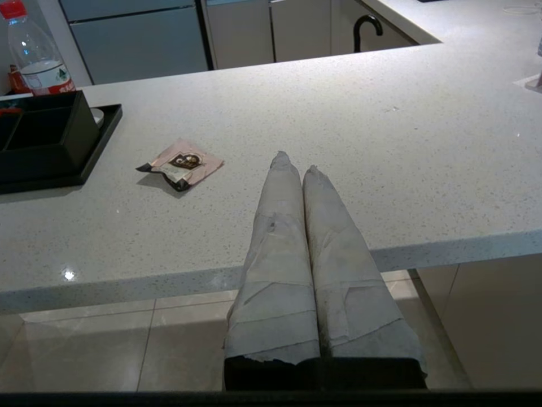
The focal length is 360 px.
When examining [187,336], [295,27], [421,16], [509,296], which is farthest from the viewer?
[295,27]

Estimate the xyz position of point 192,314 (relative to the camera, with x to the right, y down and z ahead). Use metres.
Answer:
(-0.287, 0.406, 1.338)

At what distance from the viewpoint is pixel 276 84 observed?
2.414 feet

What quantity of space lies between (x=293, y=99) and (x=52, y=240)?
0.45m

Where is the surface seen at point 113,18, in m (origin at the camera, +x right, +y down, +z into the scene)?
(-0.760, -0.888, 1.762)

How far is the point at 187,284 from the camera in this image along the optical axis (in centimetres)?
39.0

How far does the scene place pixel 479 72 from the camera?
27.45 inches

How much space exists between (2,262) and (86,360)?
999 millimetres

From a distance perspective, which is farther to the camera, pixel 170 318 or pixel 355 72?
pixel 170 318

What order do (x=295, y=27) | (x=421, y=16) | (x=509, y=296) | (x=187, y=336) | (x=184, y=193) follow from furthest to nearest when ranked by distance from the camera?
(x=295, y=27), (x=187, y=336), (x=421, y=16), (x=509, y=296), (x=184, y=193)

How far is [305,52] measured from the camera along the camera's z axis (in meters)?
2.00

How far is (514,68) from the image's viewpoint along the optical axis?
698mm

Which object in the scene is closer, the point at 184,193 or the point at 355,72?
the point at 184,193

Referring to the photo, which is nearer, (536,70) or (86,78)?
(536,70)

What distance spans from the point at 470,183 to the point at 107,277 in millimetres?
434

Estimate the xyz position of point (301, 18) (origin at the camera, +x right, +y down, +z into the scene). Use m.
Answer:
(0.156, -0.946, 1.885)

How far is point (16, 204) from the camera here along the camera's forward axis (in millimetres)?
502

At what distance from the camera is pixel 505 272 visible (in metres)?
0.83

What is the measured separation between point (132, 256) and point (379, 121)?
1.366 ft

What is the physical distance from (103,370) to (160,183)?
99.4 centimetres

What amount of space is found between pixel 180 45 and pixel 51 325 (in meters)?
1.41

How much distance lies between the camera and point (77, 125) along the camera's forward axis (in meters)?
0.53

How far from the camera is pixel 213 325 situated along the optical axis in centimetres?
129.6
